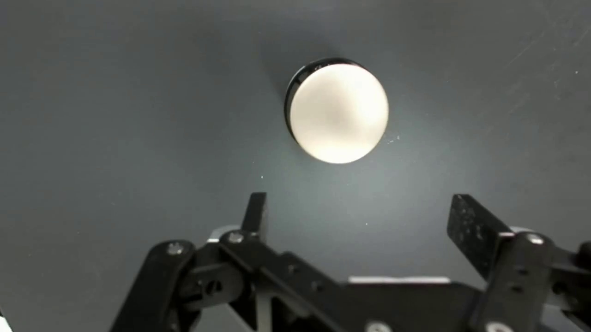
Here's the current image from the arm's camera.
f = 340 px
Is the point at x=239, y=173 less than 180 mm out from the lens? No
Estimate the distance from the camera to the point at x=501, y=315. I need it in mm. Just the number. 73
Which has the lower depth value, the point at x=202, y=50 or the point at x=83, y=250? point at x=202, y=50
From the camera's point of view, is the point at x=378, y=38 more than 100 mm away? Yes
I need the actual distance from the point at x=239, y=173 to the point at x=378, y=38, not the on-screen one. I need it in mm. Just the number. 170
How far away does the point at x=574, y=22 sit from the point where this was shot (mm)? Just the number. 282
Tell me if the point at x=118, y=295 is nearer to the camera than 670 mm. Yes
